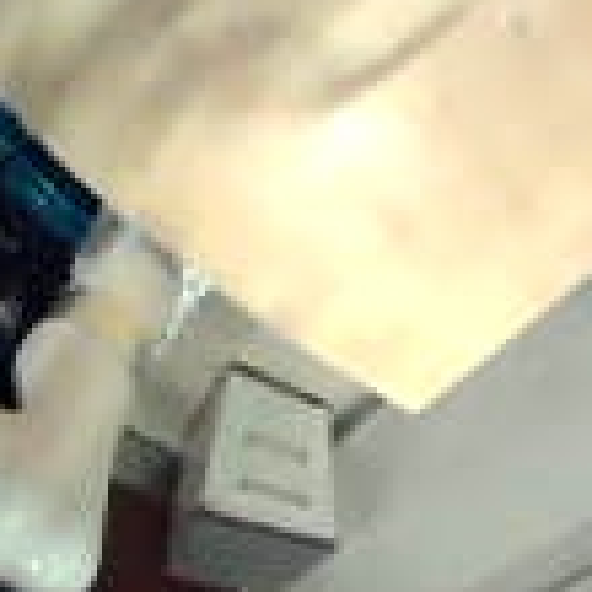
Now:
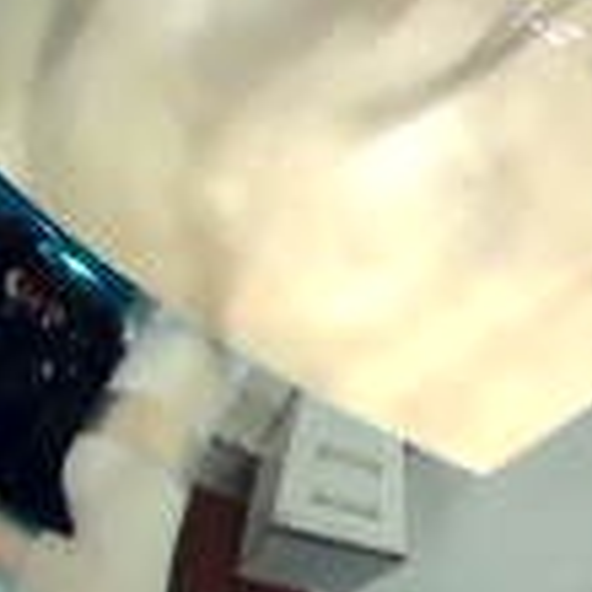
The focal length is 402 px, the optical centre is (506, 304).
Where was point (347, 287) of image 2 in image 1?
[297, 213]
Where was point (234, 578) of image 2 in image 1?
[165, 578]
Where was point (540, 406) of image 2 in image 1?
[466, 343]
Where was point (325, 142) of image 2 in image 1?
[295, 79]
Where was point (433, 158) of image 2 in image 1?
[383, 100]
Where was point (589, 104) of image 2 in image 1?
[512, 66]
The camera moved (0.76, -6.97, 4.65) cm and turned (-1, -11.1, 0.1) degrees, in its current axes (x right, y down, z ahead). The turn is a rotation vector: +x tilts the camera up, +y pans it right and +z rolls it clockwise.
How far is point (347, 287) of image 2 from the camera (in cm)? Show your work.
Match in image 1: (297, 213)
Lens distortion: too large to triangulate
Depth ≈ 29.2 cm
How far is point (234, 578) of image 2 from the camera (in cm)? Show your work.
Match in image 1: (165, 578)
Lens distortion: too large to triangulate
Depth ≈ 100.5 cm
